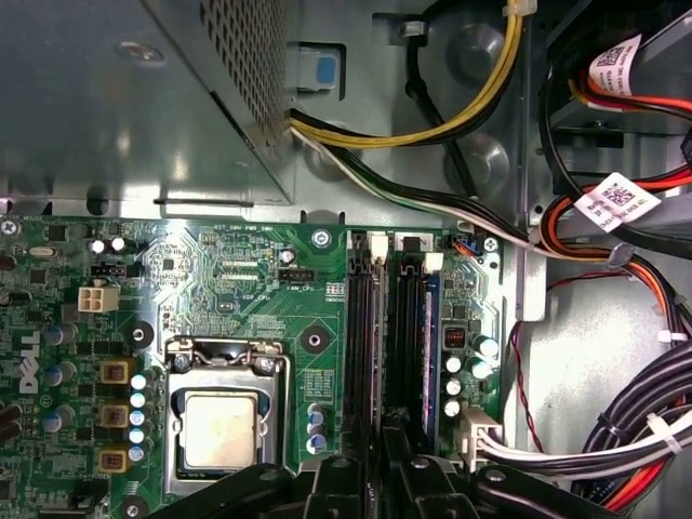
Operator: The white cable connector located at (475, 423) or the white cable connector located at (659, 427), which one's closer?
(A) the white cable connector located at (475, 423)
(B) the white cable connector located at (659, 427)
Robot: B
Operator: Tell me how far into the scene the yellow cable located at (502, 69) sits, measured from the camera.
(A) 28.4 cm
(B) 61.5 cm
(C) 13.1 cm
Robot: C
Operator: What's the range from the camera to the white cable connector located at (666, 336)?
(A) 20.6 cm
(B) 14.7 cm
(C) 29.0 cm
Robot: B
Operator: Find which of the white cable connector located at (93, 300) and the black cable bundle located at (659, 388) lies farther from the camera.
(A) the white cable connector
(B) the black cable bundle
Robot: A
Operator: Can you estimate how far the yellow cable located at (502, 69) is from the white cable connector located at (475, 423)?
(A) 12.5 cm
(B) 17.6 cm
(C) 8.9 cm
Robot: A
